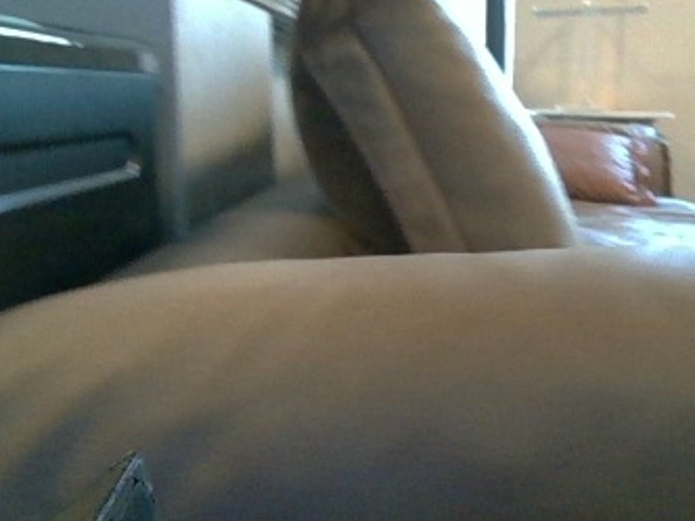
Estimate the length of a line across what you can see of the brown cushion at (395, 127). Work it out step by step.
Real span ≈ 16.3 cm
Edge pixels: (314, 173), (498, 70)
Apparent span = √((498 - 314)² + (173 - 70)²) = 211 px
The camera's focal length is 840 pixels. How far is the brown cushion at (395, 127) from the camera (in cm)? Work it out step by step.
Distance = focal length × real span / apparent span = 840 × 16.3 / 211 = 64.9 cm
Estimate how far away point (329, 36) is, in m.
0.58
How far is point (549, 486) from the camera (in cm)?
28.7
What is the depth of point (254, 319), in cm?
32.0
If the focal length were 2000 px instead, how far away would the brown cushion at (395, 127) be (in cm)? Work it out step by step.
Distance = focal length × real span / apparent span = 2000 × 16.3 / 211 = 154.5 cm
